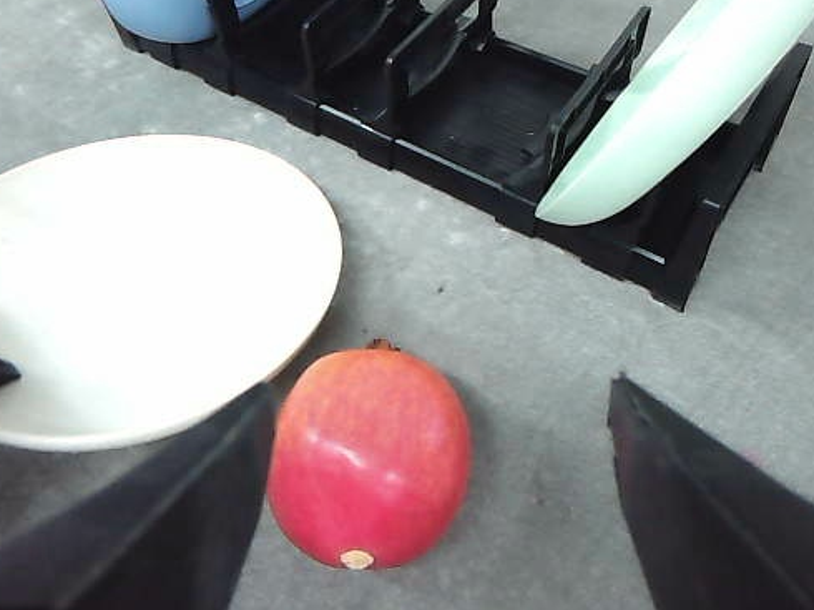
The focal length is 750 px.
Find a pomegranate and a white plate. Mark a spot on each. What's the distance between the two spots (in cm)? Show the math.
Pomegranate: pixel (369, 472), depth ≈ 25.6 cm
White plate: pixel (148, 273), depth ≈ 39.1 cm
Offset across the image ≈ 14.0 cm
Depth offset = 39.1 − 25.6 = 13.5 cm
Total distance = √(offset across the image² + depth offset²) = √(14.0² + 13.5²) = 19.4 cm
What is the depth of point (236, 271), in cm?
39.1
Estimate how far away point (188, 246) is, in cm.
40.2
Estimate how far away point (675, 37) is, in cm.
39.2
